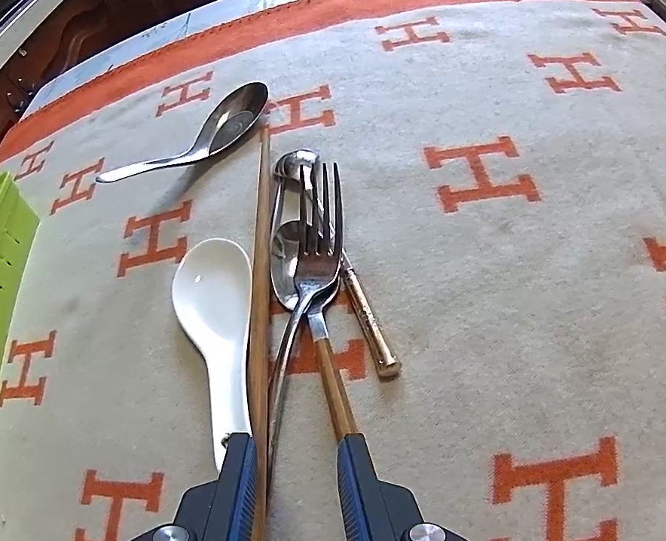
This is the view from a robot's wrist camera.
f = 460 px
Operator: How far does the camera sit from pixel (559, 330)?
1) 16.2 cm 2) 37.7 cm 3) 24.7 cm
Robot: 1)
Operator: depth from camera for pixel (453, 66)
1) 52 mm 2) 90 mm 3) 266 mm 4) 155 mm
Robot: 3)
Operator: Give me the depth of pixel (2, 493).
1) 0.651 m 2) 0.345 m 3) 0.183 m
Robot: 3)
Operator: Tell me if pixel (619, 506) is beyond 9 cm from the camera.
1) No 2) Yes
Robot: 2)
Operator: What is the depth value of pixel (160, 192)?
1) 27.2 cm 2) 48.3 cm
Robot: 1)
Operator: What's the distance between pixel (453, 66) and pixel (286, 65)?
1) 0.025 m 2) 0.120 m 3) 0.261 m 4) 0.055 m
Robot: 2)
